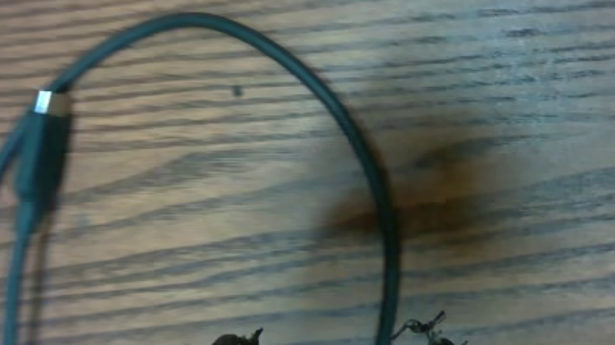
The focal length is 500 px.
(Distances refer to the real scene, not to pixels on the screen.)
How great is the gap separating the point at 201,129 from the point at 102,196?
37 mm

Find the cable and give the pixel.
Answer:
(372, 169)

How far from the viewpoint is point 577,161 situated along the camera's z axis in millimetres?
114

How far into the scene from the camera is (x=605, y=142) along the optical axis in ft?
0.370

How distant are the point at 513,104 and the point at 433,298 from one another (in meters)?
0.053

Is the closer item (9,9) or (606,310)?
(606,310)

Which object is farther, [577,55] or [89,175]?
[89,175]

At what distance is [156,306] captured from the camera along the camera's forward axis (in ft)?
0.477

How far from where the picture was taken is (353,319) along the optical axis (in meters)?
0.131

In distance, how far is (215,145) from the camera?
0.138 m

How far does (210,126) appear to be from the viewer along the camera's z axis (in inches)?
5.45

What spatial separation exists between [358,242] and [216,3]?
7.5 centimetres

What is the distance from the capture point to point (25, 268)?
15.6cm

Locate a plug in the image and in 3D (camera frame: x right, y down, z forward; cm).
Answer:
(49,125), at (-7.3, -1.3, 14.6)

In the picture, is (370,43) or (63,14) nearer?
(370,43)

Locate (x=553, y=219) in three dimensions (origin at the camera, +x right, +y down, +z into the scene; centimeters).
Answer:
(6.0, 1.2, 11.7)

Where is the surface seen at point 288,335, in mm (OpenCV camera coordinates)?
(-5, 45, 136)

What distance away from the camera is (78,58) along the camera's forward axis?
14.8 cm
